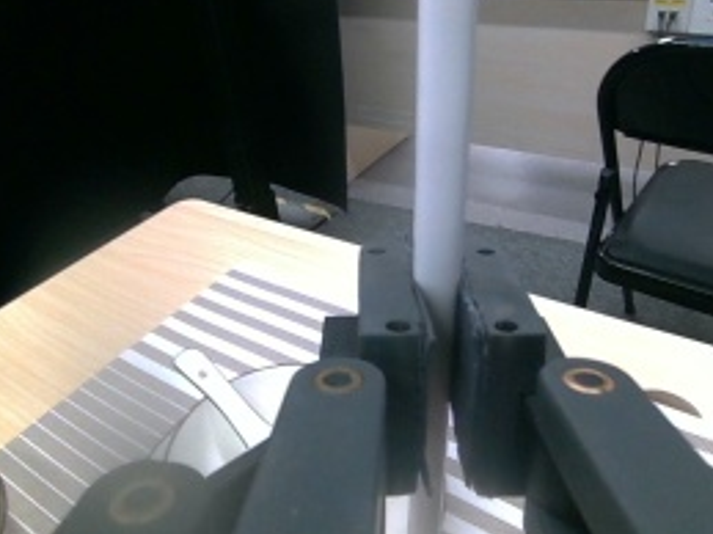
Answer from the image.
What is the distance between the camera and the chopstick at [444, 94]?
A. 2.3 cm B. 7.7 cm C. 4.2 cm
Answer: B
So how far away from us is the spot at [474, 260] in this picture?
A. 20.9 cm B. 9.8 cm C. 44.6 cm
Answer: B
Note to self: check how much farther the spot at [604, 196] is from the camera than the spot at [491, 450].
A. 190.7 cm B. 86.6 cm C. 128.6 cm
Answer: B
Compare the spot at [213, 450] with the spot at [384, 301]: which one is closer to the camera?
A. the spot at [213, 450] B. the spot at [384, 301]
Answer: B
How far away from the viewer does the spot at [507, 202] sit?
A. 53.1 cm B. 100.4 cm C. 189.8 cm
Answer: C
